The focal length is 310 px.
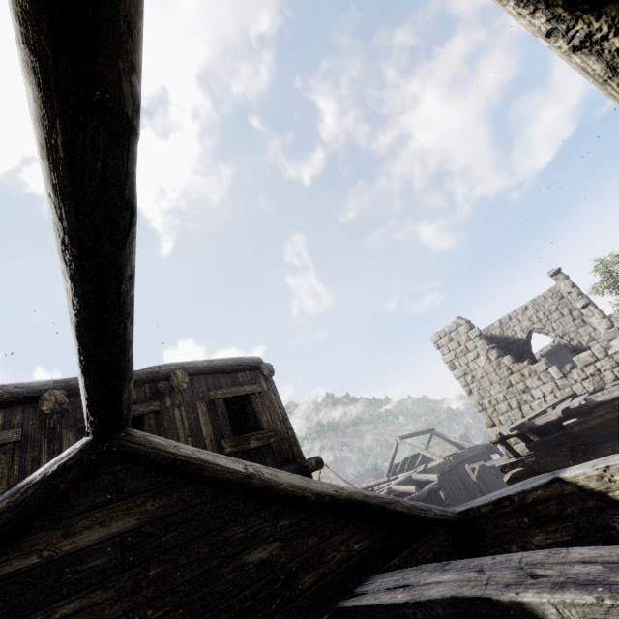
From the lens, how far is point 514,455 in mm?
12047

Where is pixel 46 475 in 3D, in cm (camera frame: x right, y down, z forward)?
(-248, 157, 292)

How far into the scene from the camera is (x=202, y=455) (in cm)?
368

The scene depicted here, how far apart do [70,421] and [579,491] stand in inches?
298

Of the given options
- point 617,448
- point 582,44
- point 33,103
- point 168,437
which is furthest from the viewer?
point 617,448

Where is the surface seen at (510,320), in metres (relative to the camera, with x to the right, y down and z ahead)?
(11.93, 0.66, 18.39)

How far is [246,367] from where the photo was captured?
802 cm

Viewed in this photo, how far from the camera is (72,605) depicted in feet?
8.38

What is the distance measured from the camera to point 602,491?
11.1 feet

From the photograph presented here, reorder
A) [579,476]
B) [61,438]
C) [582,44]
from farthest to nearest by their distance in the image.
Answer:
[61,438] → [579,476] → [582,44]

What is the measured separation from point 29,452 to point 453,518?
666cm

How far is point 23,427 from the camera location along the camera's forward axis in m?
5.14

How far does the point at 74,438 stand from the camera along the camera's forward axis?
5.37 m

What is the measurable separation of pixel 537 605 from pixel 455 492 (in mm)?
28097

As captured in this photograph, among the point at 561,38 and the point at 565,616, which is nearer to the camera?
the point at 561,38

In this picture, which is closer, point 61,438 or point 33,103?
point 33,103

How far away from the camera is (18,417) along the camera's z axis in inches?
204

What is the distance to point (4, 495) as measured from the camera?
277cm

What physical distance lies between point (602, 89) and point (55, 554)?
471 centimetres

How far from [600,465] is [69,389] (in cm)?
798

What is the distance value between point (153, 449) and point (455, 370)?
1466cm

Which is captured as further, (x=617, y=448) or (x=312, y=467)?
(x=617, y=448)

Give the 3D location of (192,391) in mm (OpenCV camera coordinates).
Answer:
(-2614, 1833, 6941)
